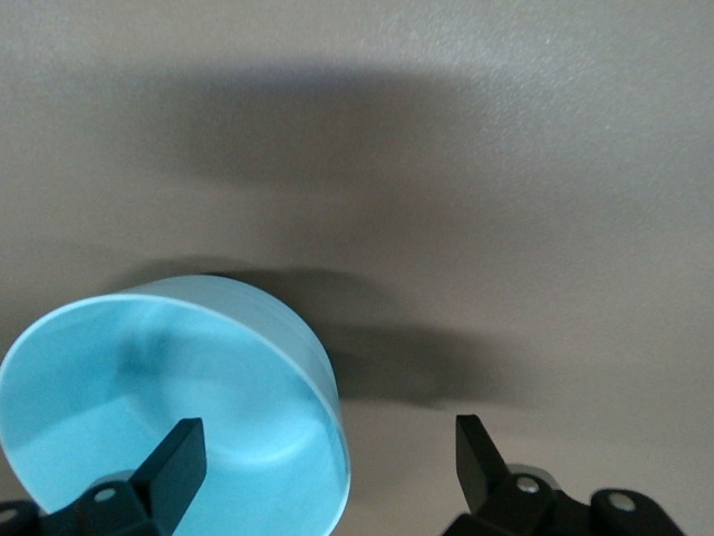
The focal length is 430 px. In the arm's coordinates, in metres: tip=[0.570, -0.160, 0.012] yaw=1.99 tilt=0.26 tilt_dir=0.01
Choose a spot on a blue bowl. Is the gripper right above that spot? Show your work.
Blue bowl: at (169, 403)
Where the gripper would land: (331, 427)
Offset right in the picture ≈ -0.076 m
Offset up in the picture ≈ -0.009 m, ignoring height (the point only appears above the landing spot because of the viewpoint)
Picture right, in the arm's axes = (cos(yaw), sin(yaw)) = (cos(1.99), sin(1.99)) = (-0.407, 0.913)
Picture up, in the arm's axes = (-sin(yaw), cos(yaw)) = (-0.913, -0.407)
Move = offset right × picture right + offset up × picture up = -0.076 × (-0.407, 0.913) + (-0.009) × (-0.913, -0.407) = (0.039, -0.066) m
New position = tip + move = (0.570, -0.160) + (0.039, -0.066) = (0.609, -0.226) m
Length of the move = √(0.039² + (-0.066)²) = 0.077 m
Lined up (within 0.02 m)? 0.077 ≥ 0.02, so no
